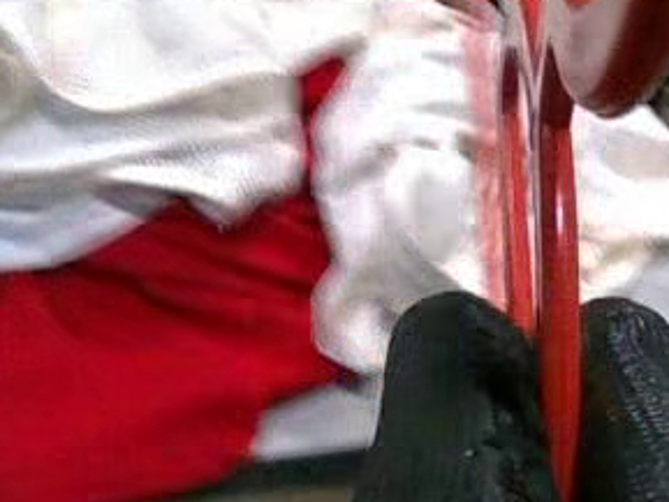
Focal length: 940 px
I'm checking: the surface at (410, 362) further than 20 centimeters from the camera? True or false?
false
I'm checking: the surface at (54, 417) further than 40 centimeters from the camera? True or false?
false
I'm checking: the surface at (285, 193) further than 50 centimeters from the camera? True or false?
false
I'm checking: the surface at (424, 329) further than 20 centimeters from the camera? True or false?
false
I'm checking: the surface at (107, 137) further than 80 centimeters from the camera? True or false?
false
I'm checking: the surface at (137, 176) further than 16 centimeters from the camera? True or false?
true
